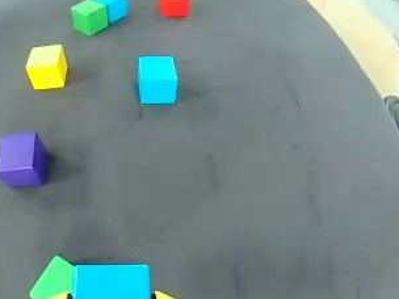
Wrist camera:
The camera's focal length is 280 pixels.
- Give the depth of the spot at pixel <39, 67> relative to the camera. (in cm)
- 20.6 cm
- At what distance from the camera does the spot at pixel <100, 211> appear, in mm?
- 181 mm
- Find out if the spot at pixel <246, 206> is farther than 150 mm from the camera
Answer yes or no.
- yes
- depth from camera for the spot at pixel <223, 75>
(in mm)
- 279 mm
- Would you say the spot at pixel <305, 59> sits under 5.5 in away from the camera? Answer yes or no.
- no
